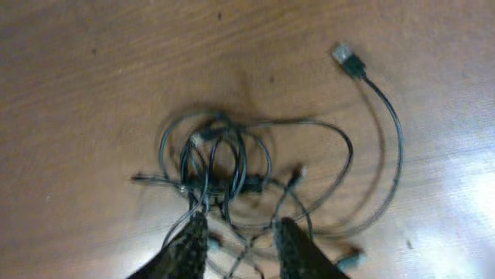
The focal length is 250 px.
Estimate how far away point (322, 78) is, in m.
0.23
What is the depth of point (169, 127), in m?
0.26
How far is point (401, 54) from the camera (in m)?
0.21
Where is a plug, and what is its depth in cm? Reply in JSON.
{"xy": [353, 65], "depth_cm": 21.7}
